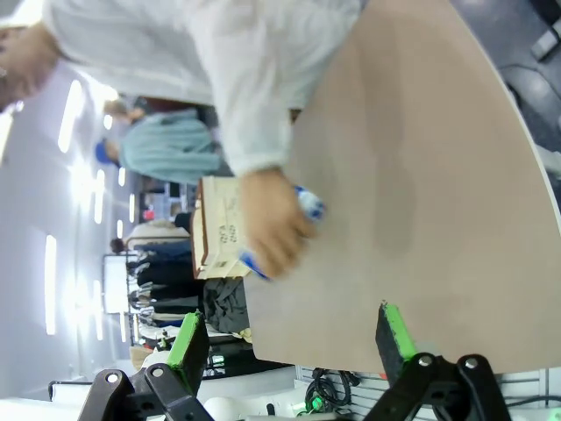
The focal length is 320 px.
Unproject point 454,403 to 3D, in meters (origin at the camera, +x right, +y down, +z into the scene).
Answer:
(0.059, 0.064, 0.085)

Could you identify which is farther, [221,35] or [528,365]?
[221,35]

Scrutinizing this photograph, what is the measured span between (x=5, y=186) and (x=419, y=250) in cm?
256.3

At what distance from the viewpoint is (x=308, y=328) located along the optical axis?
0.740m

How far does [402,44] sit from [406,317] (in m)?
0.412

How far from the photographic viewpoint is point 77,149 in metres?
2.962

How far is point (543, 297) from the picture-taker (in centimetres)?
23.7

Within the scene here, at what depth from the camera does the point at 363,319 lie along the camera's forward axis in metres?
0.539

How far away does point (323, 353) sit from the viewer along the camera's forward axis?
0.669 m

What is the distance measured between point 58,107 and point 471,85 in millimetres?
3551

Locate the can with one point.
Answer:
[309, 204]

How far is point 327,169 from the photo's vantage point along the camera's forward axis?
65.2 cm

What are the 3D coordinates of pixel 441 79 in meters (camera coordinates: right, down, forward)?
(0.211, -0.181, 0.357)

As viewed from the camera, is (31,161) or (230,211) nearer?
(230,211)

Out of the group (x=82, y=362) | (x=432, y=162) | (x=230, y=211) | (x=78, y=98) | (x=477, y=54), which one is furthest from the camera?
(x=78, y=98)

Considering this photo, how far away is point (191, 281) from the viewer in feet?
5.595

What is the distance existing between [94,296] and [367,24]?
3.064 m

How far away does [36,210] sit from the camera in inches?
81.29
